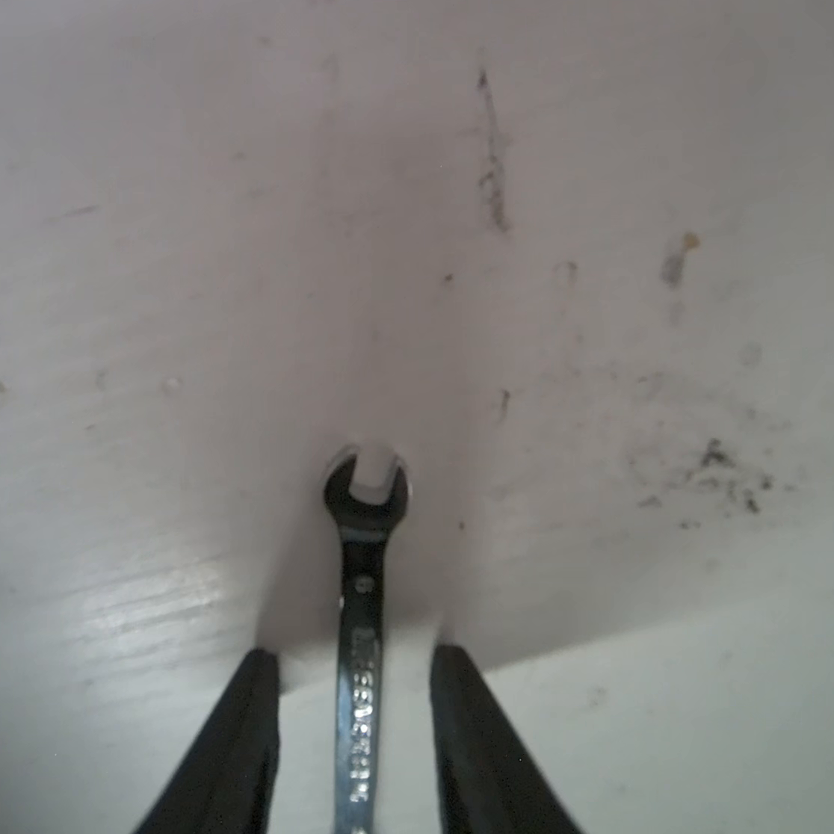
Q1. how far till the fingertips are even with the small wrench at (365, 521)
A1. 0.5 centimeters

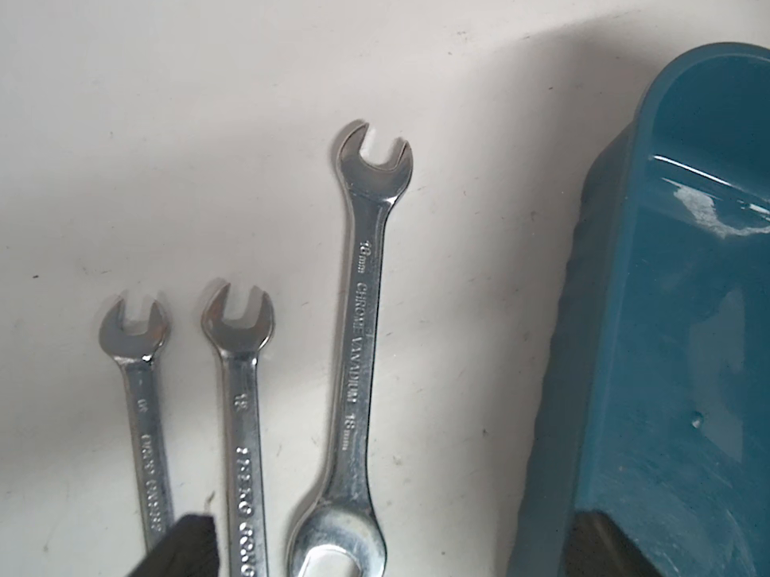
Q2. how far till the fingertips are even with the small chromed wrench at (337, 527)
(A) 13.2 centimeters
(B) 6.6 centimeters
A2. B

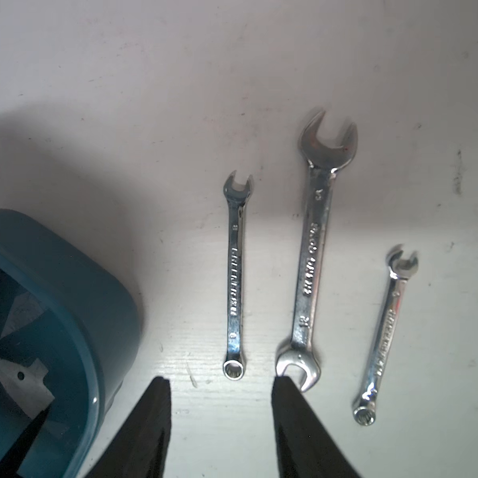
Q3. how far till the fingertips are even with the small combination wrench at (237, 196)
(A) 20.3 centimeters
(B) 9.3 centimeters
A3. B

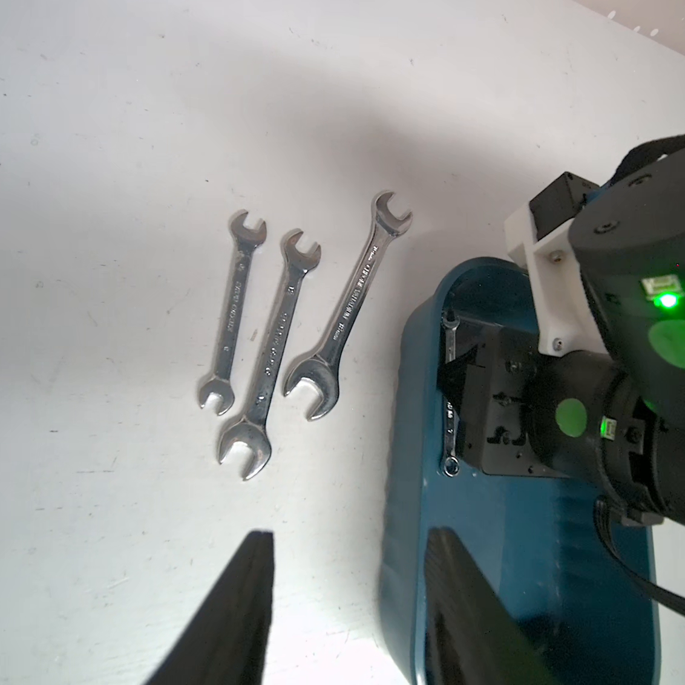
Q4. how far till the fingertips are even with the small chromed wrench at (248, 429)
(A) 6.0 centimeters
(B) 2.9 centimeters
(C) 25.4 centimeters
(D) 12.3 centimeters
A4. D

